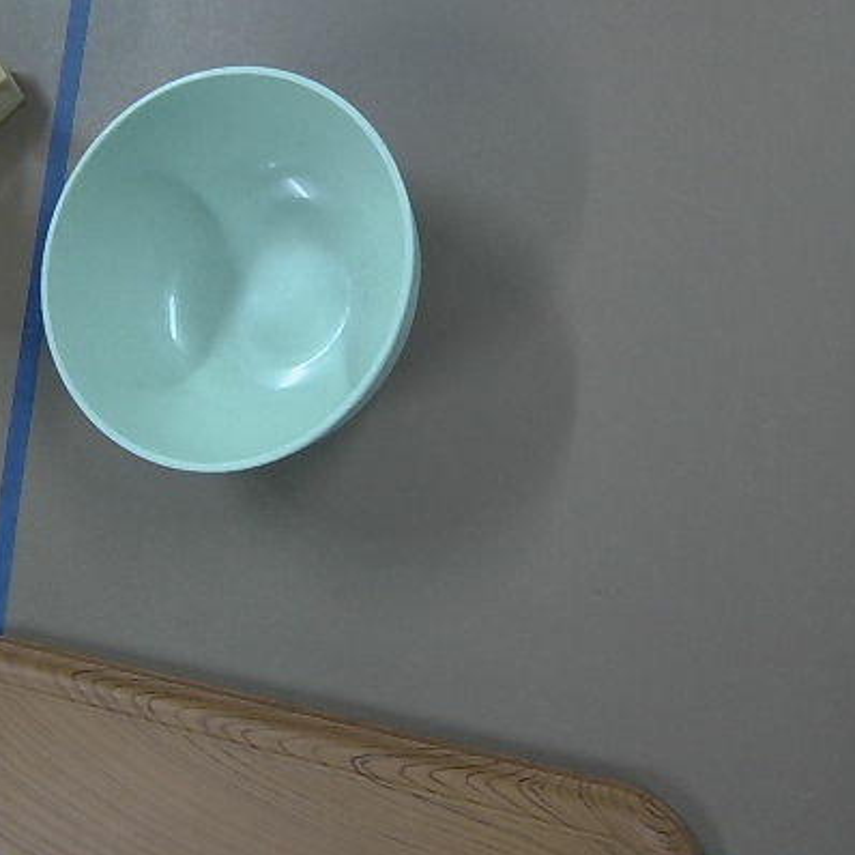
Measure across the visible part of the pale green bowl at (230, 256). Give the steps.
Real span ≈ 13.3 cm
Opposite edges: (54, 356), (402, 182)
Apparent span = sqrt((402 - 54)^2 + (356 - 182)^2) = 389 px
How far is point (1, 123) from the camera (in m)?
0.429
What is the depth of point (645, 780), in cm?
32.0
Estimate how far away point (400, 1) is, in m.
0.384
